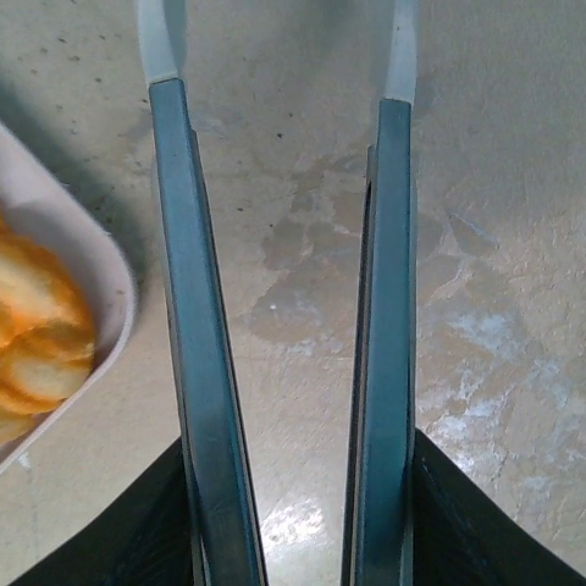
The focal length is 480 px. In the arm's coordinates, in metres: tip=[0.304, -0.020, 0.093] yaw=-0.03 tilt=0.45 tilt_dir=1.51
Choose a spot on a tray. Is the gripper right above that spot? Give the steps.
Tray: at (32, 200)
Where the gripper would land: (299, 367)
Error right in the picture ≈ -0.099 m
Error up in the picture ≈ 0.064 m
Picture right, in the arm's axes = (cos(yaw), sin(yaw)) = (cos(-0.03), sin(-0.03)) = (1.000, -0.030)
Picture up, in the arm's axes = (-sin(yaw), cos(yaw)) = (0.030, 1.000)
Move = error right × picture right + error up × picture up = -0.099 × (1.000, -0.030) + 0.064 × (0.030, 1.000) = (-0.097, 0.067) m
Target = tip + move = (0.304, -0.020) + (-0.097, 0.067) = (0.207, 0.047) m
Length of the move = √((-0.097)² + 0.067²) = 0.118 m
Lined up (within 0.02 m)? 0.118 ≥ 0.02, so no
